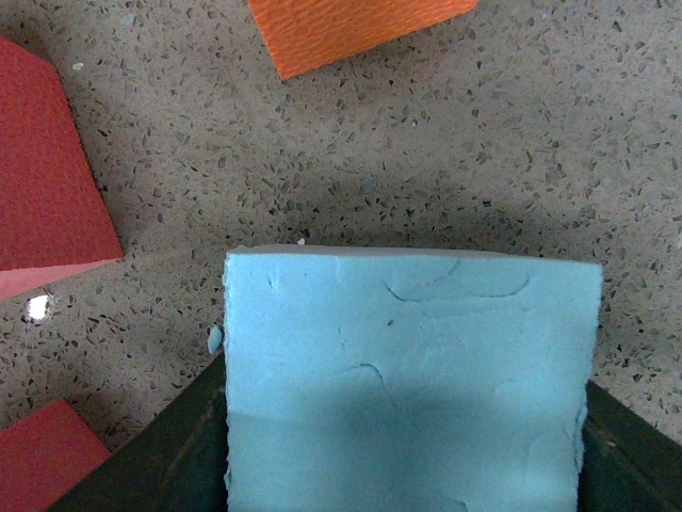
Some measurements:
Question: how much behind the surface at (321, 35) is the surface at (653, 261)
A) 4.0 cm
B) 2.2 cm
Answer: B

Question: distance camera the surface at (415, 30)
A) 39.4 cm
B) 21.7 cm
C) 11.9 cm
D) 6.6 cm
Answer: C

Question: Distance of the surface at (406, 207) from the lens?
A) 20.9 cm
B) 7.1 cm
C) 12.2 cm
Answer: C

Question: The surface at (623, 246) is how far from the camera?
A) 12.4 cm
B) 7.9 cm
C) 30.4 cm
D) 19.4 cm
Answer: A

